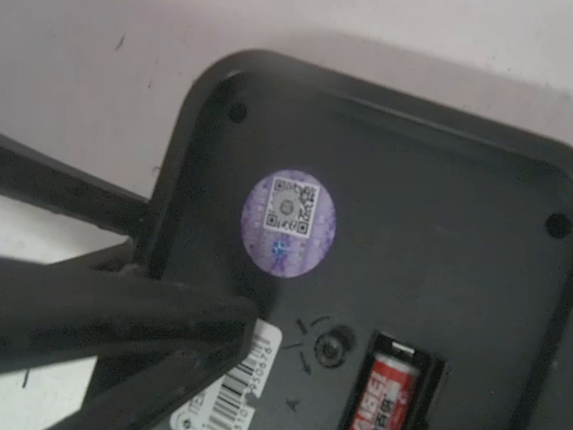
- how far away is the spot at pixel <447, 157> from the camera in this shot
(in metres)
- The camera is 0.11 m from the spot at pixel <447, 157>.
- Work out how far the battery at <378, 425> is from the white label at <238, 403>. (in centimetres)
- They're about 4 cm apart.
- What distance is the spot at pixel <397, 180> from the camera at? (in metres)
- Approximately 0.12 m.
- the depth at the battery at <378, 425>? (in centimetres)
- The battery at <378, 425> sits about 9 cm away.
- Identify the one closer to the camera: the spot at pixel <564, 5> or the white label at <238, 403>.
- The white label at <238, 403> is nearer the lens.
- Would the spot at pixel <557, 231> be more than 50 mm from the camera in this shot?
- yep
